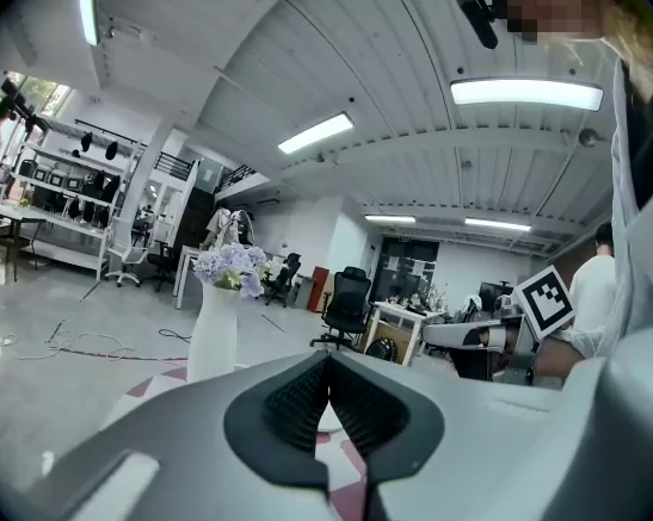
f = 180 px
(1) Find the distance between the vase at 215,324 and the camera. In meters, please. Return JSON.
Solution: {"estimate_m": 0.26}
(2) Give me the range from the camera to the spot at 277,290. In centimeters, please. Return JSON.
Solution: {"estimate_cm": 341}
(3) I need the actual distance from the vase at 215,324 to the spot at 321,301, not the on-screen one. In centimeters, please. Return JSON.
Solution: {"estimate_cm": 359}
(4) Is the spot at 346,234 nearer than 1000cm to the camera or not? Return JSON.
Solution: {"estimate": true}
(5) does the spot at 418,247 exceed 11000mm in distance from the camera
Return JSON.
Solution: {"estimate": false}
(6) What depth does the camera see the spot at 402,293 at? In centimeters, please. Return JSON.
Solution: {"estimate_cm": 261}
